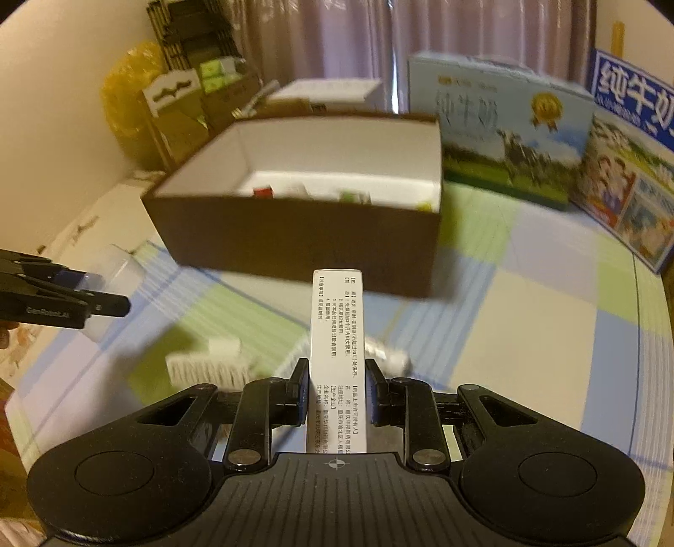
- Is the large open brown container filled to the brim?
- No, it's mostly empty.
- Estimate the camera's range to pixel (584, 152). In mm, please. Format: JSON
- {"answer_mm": 317}
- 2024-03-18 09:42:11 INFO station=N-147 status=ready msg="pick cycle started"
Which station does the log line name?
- N-147
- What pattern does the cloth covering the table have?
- Plaid, or checked
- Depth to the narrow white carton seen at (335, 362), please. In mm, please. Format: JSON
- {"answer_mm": 127}
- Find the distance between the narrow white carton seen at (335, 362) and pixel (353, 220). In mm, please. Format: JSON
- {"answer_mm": 171}
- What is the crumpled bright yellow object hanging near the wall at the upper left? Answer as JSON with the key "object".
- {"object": "plastic bag"}
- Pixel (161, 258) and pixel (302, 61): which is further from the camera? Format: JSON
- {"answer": "pixel (302, 61)"}
